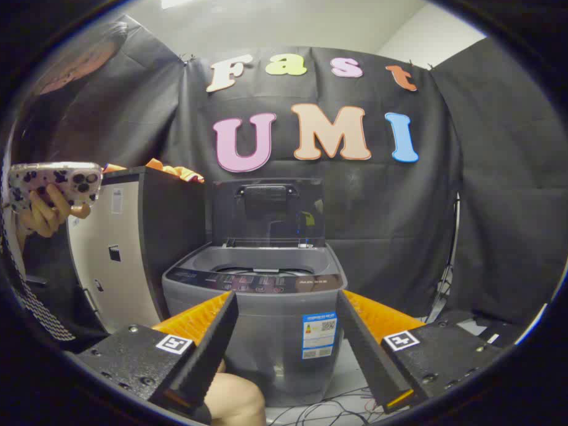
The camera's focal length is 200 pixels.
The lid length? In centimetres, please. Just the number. 33.9
